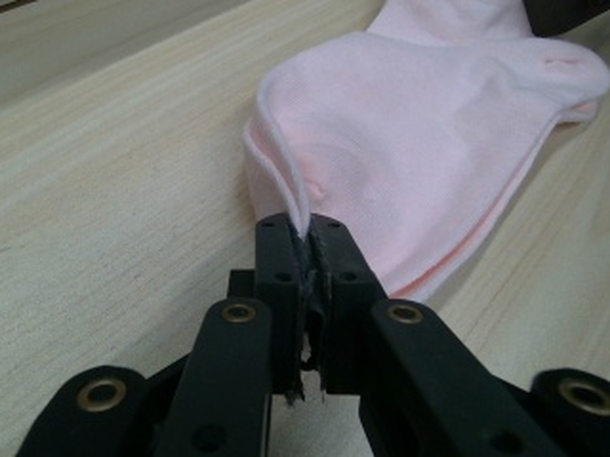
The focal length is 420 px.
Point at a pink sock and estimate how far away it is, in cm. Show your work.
Location: (405, 119)
Endpoints: (322, 44), (505, 205)
Size in the image = √((505 − 322)² + (205 − 44)²) = 244 px
Physical size ≈ 8.0 cm
Distance from the camera = focal length × physical size ÷ size in the image = 420 × 8.0 ÷ 244 = 13.8 cm
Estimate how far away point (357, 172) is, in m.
0.121
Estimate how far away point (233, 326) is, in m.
0.066
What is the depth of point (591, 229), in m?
0.145
